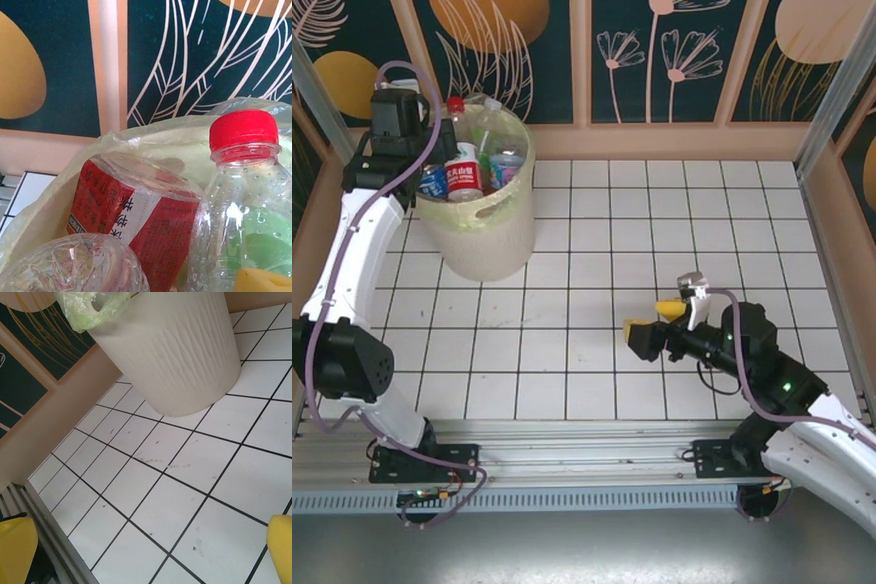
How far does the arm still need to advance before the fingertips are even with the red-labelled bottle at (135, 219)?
4.7 cm
